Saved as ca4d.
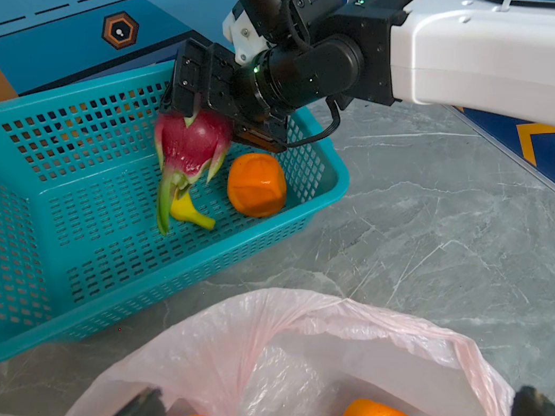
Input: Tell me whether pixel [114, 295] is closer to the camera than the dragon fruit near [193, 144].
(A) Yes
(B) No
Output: (A)
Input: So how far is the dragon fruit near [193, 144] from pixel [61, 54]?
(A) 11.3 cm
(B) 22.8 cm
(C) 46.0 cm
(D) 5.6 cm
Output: (B)
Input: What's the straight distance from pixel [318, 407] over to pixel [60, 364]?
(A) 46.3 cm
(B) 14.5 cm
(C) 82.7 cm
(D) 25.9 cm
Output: (D)
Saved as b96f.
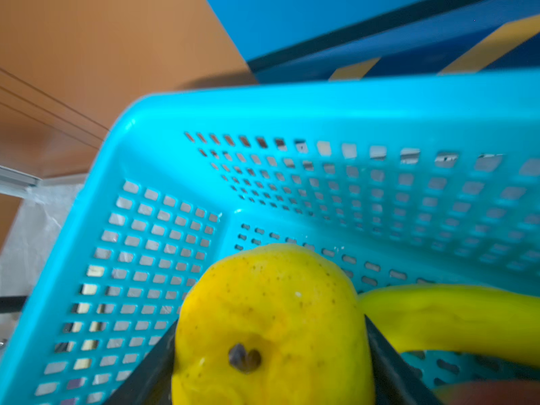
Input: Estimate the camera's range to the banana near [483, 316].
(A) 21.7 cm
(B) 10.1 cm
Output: (B)
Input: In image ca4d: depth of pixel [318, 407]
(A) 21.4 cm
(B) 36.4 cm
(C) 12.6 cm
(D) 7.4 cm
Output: (B)
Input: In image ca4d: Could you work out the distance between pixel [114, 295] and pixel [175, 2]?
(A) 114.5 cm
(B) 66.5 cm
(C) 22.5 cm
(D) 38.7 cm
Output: (D)
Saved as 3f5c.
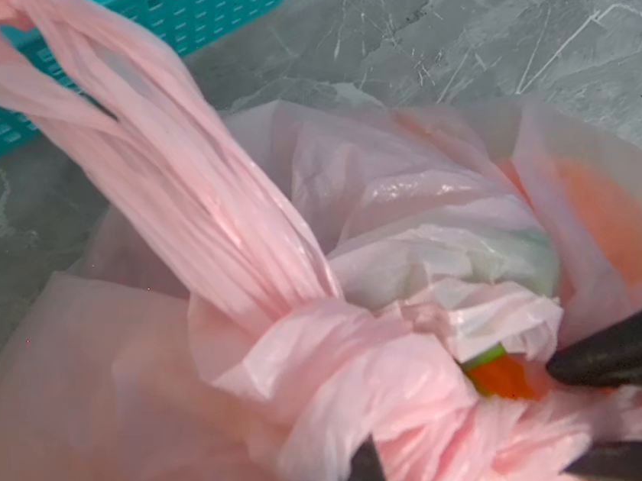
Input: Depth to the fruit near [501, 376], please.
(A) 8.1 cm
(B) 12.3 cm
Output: (B)
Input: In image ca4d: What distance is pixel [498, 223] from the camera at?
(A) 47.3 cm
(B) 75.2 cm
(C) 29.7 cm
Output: (A)
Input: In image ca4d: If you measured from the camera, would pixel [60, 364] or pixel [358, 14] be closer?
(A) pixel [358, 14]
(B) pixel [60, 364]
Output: (A)
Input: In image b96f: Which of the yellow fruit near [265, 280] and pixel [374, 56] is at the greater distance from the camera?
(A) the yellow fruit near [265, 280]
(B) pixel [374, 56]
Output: (B)
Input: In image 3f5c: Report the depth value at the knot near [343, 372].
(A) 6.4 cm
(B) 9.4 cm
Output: (B)
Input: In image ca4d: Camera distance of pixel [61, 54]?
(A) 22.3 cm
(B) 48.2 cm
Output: (B)
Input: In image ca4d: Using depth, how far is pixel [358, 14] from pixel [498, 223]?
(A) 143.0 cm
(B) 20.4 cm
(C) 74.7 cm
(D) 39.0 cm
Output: (D)
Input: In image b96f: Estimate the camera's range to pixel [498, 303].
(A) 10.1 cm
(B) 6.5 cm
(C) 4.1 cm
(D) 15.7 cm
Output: (A)
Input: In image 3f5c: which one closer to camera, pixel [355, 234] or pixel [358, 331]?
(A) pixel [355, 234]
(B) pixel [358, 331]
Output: (B)
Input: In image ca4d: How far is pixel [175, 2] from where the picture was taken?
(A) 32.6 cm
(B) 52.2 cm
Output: (B)
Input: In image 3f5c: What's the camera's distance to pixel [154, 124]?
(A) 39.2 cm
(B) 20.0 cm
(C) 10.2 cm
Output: (C)
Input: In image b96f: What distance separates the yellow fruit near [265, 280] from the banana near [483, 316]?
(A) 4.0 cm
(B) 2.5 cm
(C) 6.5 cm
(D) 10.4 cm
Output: (D)
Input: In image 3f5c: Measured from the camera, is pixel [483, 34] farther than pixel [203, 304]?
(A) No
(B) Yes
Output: (B)
